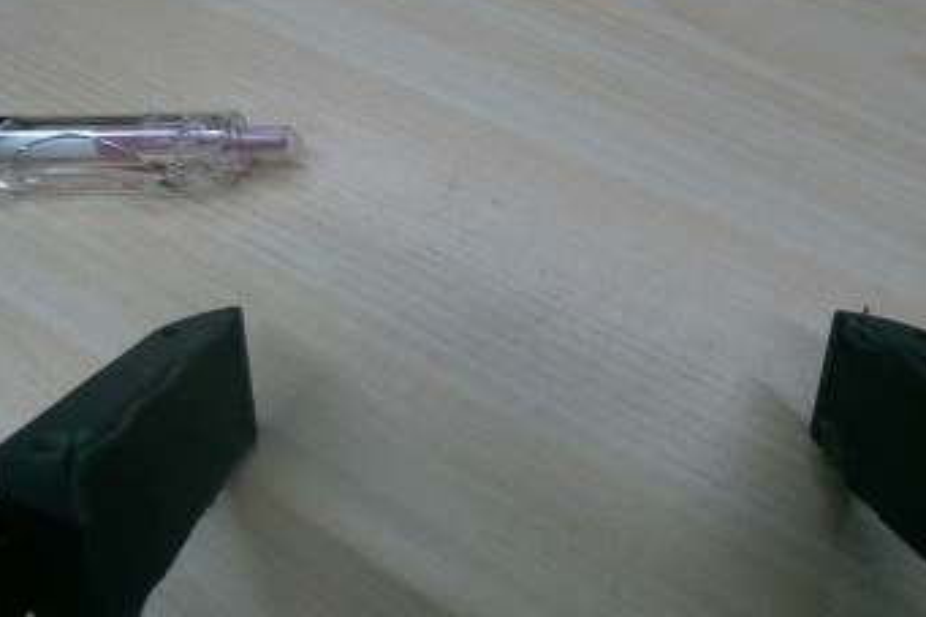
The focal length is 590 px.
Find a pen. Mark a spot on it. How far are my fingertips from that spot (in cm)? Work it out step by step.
Where the fingertips would meet: at (526, 324), depth ≈ 11.2 cm
Pen: at (183, 150), depth ≈ 11.4 cm
Forward = object depth − fingertip depth = 11.4 − 11.2 = 0.2 cm
Right of the fingertips ≈ -6.6 cm
Down from the fingertips ≈ -3.3 cm
Total distance = √(forward² + right² + down²) = √(0.2² + (-6.6)² + (-3.3)²) = 7.4 cm
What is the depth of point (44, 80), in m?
0.133
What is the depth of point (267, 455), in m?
0.095
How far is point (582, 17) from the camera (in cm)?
14.3
